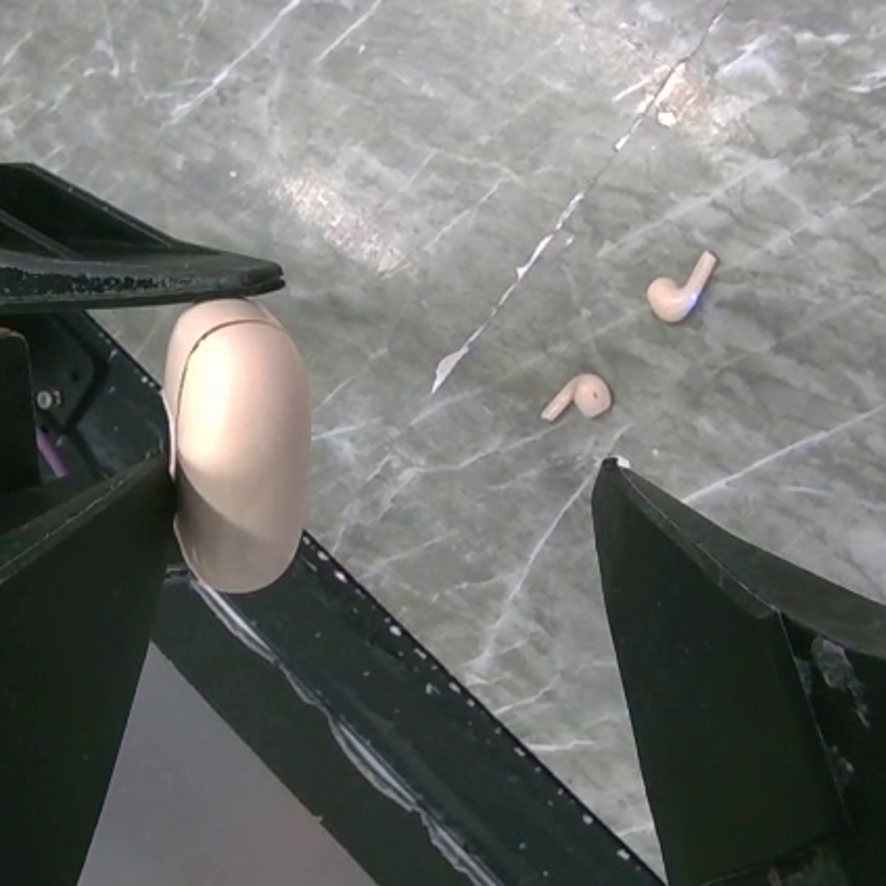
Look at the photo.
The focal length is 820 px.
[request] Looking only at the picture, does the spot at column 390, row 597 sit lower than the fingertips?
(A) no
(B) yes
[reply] B
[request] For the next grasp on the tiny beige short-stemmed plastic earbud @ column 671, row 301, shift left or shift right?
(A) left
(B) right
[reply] B
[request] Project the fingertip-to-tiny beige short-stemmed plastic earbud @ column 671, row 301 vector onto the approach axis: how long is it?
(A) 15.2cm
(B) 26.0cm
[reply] A
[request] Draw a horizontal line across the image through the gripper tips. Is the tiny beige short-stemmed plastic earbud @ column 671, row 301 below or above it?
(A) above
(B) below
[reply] A
